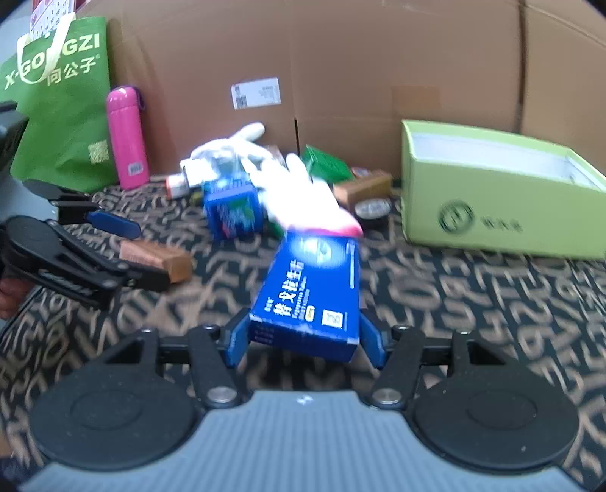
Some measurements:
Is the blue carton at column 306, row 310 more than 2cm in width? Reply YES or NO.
YES
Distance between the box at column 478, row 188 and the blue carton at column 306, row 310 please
19.2cm
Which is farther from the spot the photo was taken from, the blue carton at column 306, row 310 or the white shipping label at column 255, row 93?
The white shipping label
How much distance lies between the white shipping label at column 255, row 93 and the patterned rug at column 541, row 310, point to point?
44.2cm
